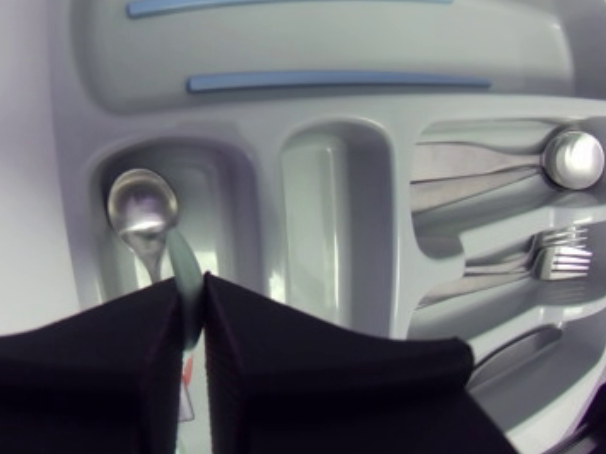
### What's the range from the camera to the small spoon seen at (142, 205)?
13.3 cm

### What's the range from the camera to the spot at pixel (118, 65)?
13.8 cm

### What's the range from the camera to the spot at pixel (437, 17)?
18.8 cm

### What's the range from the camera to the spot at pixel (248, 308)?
7.3 cm

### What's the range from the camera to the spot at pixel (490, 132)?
20.9 cm

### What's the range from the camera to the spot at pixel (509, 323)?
21.7 cm

